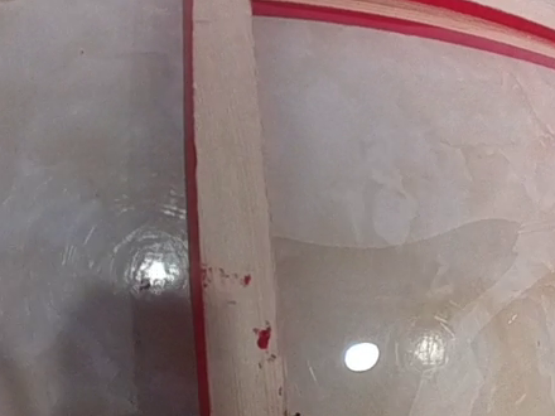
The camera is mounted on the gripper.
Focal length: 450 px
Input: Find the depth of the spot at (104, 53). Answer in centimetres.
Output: 11.4 centimetres
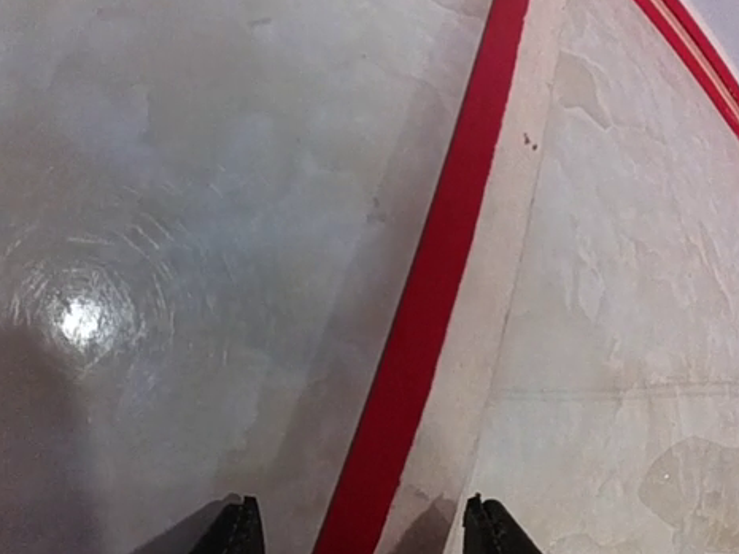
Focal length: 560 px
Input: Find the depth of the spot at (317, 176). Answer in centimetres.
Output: 12.2 centimetres
